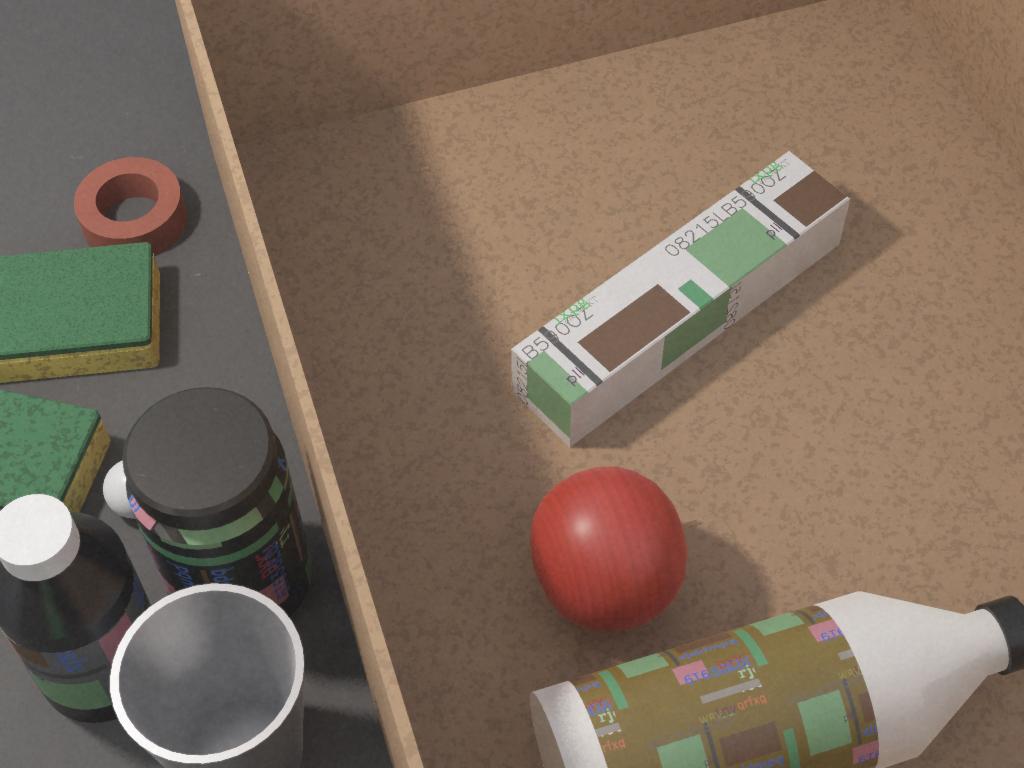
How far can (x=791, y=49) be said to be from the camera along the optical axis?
90.0cm

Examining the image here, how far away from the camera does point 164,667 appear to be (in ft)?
2.123

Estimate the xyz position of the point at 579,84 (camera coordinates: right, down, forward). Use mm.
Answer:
(37, -163, 888)

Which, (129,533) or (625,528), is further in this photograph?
(129,533)

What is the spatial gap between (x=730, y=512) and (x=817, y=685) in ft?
0.438

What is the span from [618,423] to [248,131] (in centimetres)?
26.1

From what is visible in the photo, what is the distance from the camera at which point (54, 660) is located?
63.7 cm

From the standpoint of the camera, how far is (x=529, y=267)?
32.23 inches

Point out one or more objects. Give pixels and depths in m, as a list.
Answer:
- cup [212, 681]: 0.676 m
- bottle [786, 690]: 0.619 m

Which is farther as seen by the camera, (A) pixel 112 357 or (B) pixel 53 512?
(A) pixel 112 357

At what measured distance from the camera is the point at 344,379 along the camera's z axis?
0.783 m

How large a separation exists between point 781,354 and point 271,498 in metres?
0.275

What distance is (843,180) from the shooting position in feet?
2.780

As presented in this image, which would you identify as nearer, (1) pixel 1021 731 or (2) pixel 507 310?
(1) pixel 1021 731

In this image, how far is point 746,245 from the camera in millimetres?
777

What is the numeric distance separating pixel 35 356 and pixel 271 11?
203 mm

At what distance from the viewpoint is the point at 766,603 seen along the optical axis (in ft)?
2.343

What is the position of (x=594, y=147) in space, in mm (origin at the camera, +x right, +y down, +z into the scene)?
(44, -125, 862)
